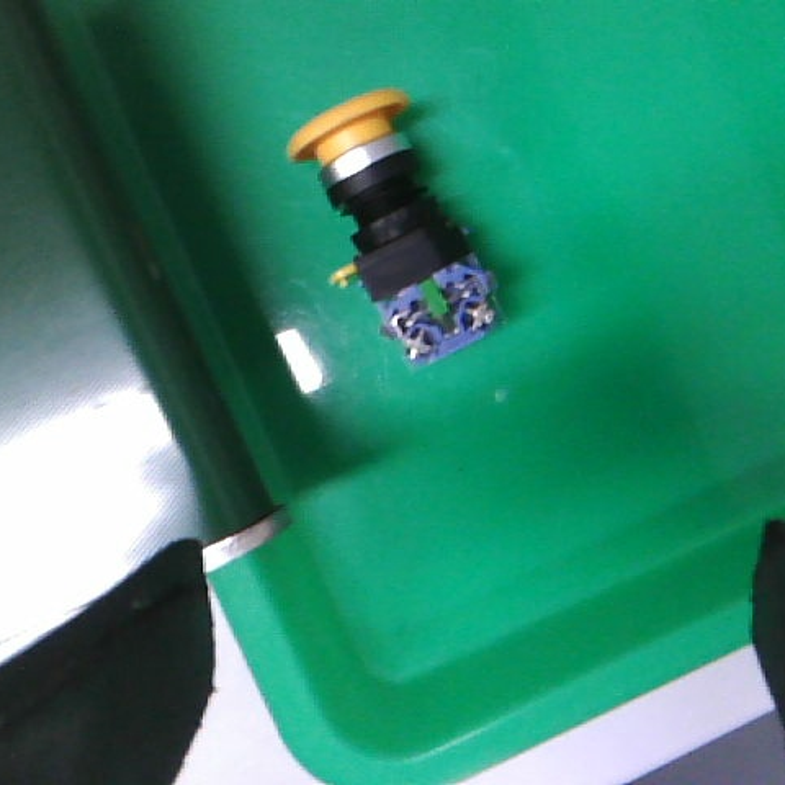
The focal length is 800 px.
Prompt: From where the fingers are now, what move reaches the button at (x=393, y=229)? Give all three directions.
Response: left 1.0 inches, up 1.1 inches, forward 5.3 inches

